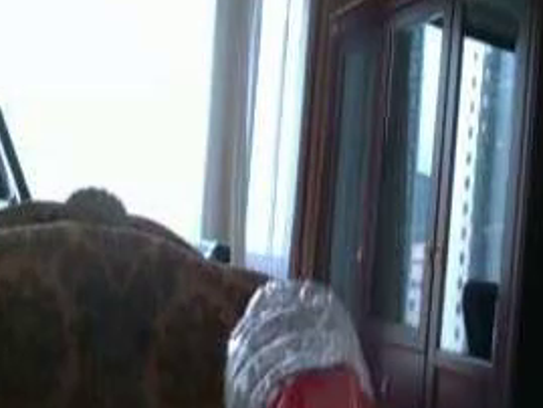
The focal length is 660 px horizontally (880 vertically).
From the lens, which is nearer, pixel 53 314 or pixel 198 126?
pixel 53 314

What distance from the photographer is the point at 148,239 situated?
152.8 cm

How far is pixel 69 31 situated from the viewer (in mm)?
3524

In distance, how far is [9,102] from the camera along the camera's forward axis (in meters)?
3.40

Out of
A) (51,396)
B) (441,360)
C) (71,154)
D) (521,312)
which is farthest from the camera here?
(71,154)

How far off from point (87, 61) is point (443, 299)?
6.783 ft

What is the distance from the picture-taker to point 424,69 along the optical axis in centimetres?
295.1

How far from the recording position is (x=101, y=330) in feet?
4.71

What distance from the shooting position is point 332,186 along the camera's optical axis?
12.145 ft

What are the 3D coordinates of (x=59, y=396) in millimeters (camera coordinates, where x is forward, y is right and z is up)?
(1372, -443, -304)

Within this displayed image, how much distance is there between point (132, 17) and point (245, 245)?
1.09m

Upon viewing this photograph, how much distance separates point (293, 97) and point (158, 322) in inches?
93.58

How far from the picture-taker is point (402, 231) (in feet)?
9.89

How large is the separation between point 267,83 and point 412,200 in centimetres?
112.9

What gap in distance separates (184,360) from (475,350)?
140.2 centimetres

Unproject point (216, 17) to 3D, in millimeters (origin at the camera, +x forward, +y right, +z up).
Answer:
(3641, -288, 746)

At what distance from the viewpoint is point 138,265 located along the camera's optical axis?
1.51 metres

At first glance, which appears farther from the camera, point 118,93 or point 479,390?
point 118,93

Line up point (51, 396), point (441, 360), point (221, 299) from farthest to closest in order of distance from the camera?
point (441, 360)
point (221, 299)
point (51, 396)

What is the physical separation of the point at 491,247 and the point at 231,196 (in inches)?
61.47

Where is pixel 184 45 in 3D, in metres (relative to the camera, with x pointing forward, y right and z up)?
(3.732, -0.474, 0.648)

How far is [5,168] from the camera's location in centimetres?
228.0

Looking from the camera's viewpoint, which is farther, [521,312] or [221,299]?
[521,312]
